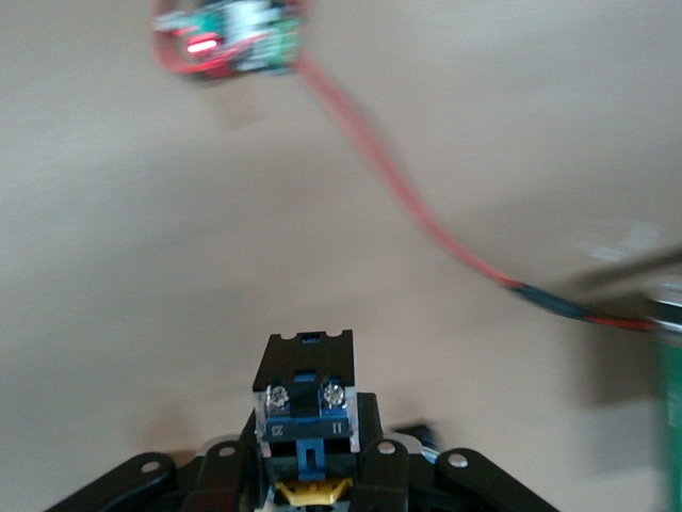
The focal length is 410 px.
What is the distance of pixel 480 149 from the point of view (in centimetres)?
23.7

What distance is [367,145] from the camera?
235mm

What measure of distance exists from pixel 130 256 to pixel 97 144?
0.225ft

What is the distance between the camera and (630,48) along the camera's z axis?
218 millimetres

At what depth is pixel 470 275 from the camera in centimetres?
26.5

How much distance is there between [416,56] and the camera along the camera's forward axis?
219 mm

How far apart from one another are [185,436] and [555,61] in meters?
0.348

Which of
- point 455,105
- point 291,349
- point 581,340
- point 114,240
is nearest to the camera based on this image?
point 291,349

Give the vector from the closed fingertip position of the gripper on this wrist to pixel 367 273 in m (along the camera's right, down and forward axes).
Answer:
(0.025, -0.054, 0.100)

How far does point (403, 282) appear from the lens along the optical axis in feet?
0.875

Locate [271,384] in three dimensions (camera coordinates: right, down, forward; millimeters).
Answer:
(-20, 34, 113)

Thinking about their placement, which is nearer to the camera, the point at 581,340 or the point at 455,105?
the point at 455,105

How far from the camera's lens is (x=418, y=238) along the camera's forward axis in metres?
0.256

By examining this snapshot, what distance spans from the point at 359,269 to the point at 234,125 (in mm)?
113

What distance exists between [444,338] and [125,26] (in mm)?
262

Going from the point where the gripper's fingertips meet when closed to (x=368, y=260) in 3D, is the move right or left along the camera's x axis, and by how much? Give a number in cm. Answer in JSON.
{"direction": "right", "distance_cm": 2.5}

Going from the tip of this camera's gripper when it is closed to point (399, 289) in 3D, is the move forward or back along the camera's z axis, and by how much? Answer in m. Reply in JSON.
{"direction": "forward", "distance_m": 0.104}

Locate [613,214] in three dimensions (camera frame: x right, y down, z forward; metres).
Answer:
(0.165, -0.028, 0.251)

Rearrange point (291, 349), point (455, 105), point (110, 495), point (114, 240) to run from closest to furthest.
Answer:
point (110, 495) < point (291, 349) < point (455, 105) < point (114, 240)

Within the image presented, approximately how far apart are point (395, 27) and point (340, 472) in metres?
0.208

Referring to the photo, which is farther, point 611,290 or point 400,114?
point 611,290

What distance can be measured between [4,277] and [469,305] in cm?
30.1

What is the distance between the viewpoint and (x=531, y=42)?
21.7 cm

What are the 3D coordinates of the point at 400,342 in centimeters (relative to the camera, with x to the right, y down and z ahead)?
(3.8, 5.6, 28.3)

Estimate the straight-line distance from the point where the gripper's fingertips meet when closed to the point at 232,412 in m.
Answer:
0.164

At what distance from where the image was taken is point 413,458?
0.121m

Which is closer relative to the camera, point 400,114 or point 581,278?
point 400,114
